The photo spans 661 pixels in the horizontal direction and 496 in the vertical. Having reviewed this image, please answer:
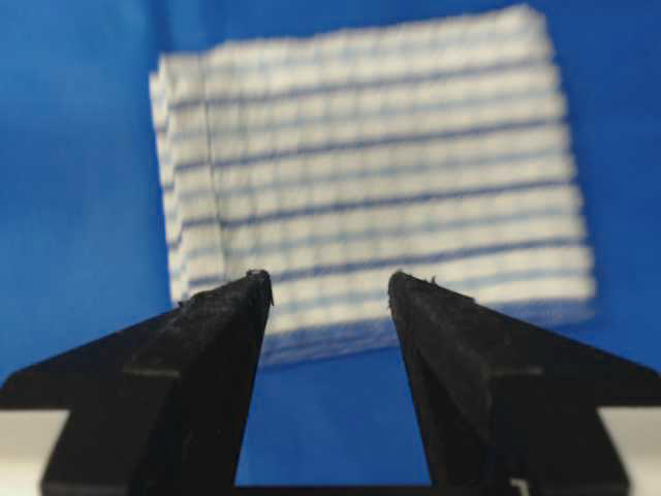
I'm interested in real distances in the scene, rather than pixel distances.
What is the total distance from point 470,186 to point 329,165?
0.062 m

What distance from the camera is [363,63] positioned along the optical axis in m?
0.299

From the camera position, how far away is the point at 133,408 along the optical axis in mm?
80

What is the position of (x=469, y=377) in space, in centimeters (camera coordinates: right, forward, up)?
(2.1, 9.7, -1.7)

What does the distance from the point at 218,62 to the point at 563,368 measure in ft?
0.812

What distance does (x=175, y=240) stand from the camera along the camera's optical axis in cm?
29.7

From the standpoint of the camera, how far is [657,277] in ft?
0.961

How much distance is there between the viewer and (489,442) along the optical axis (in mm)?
90

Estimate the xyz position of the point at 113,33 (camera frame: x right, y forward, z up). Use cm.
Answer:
(-10.1, 31.7, 10.6)

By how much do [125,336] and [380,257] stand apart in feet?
0.645

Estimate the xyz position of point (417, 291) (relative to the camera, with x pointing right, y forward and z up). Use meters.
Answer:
(0.018, 0.131, -0.007)

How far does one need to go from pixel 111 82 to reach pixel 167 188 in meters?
0.061

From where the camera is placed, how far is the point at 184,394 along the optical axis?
0.089 meters

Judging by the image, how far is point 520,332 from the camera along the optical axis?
10.5cm

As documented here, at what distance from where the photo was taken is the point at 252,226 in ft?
0.967

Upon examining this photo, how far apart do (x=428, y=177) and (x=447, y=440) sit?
19.0cm

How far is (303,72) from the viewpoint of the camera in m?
0.300

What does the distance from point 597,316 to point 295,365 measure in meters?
0.132
